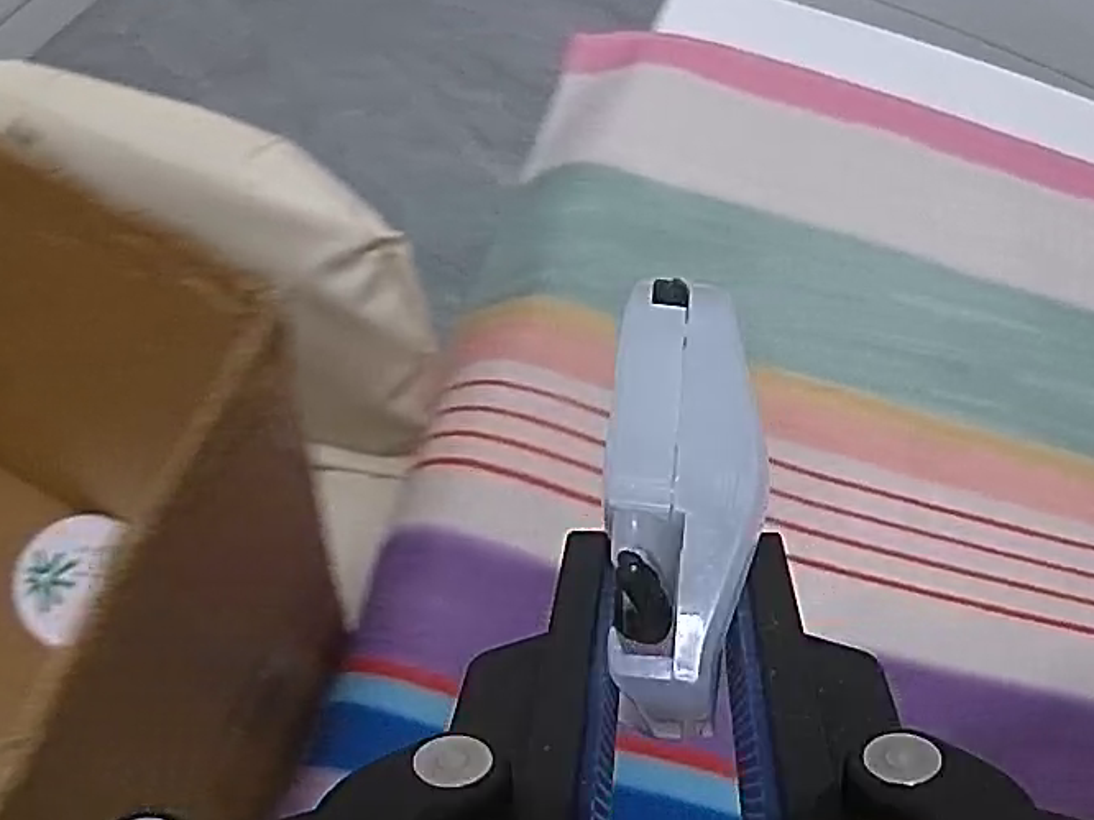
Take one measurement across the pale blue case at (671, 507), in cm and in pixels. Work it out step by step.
Actual size ≈ 1.7 cm
Edges: (605, 507), (764, 507)
Apparent size = 764 − 605 = 159 px
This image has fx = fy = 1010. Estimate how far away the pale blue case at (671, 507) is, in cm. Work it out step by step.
Distance = focal length × actual size ÷ apparent size = 1010 × 1.7 ÷ 159 = 10.8 cm
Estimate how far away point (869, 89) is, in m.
0.525
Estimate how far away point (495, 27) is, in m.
1.249
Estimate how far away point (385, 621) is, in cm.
31.2
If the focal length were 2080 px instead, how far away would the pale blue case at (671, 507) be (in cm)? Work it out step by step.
Distance = focal length × actual size ÷ apparent size = 2080 × 1.7 ÷ 159 = 22.2 cm
